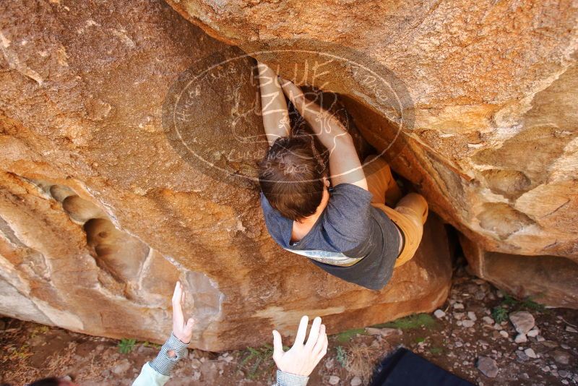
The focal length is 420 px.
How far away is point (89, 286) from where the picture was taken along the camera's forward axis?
231 cm

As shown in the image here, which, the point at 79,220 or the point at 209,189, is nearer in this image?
the point at 209,189

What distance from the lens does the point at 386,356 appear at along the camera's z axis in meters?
2.54

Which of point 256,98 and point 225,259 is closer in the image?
point 256,98

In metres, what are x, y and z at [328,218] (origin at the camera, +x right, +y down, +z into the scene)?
(0.13, 0.09, 1.43)

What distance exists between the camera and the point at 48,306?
98.8 inches

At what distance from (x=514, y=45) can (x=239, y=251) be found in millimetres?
1334

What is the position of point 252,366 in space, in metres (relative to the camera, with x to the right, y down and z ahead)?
(-0.22, 1.07, 2.59)

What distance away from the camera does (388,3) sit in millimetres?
1122

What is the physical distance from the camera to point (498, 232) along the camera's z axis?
6.41ft

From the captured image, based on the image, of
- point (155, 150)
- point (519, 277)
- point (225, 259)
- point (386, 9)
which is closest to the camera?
point (386, 9)

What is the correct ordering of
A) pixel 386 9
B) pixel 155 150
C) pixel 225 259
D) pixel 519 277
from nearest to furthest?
pixel 386 9
pixel 155 150
pixel 225 259
pixel 519 277

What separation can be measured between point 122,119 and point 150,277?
1182 millimetres

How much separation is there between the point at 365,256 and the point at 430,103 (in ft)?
1.94

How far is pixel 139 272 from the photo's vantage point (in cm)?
230

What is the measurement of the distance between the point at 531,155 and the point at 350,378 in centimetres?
167

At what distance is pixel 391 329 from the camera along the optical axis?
2662 millimetres

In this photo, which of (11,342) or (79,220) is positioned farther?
(11,342)

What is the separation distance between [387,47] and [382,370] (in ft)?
6.35

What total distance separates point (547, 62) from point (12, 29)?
57.7 inches

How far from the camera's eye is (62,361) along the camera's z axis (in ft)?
8.89

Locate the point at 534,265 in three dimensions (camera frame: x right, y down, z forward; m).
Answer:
(1.47, 0.44, 2.53)

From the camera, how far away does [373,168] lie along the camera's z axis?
1.98 meters
